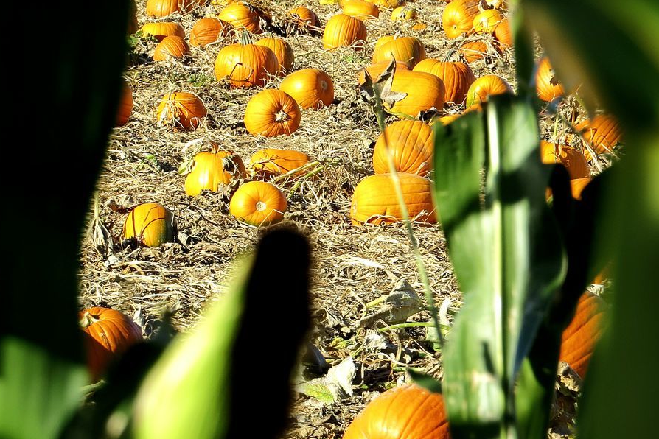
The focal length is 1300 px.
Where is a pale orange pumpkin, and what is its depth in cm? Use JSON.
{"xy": [259, 204], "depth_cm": 491.3}
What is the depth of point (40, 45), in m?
1.962
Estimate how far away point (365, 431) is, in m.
3.481
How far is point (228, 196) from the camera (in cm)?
505.6
